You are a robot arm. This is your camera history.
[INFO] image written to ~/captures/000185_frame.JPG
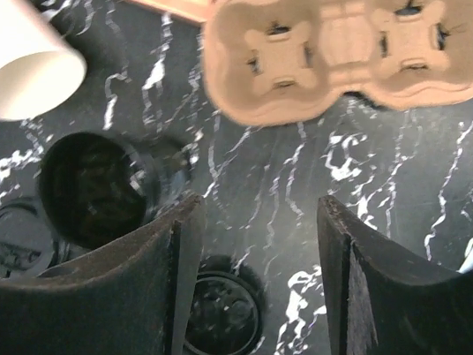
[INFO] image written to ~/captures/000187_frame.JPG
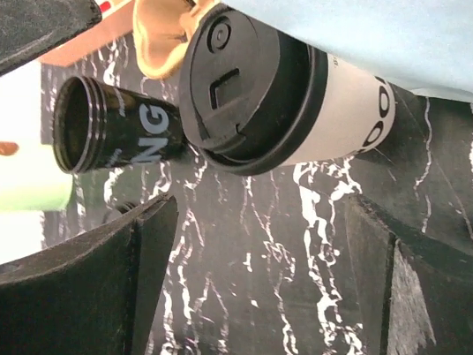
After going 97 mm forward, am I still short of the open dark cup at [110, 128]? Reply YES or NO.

YES

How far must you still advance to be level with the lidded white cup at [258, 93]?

41 mm

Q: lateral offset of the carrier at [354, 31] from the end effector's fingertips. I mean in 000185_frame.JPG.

right: 64 mm

